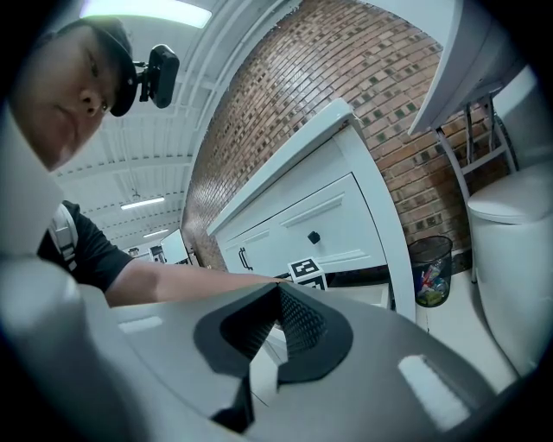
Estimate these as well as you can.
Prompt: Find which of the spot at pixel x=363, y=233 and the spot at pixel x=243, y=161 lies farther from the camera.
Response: spot at pixel x=243, y=161

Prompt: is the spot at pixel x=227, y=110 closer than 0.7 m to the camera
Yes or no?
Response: No

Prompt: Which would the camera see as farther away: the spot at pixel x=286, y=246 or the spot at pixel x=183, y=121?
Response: spot at pixel x=183, y=121

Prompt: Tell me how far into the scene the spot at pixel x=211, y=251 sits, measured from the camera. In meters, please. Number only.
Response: 2.60

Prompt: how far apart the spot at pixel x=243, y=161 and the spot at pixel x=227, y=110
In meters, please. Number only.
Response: 0.76

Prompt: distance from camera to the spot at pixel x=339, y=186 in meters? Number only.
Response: 0.28

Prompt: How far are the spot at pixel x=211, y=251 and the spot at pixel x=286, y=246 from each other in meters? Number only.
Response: 2.69

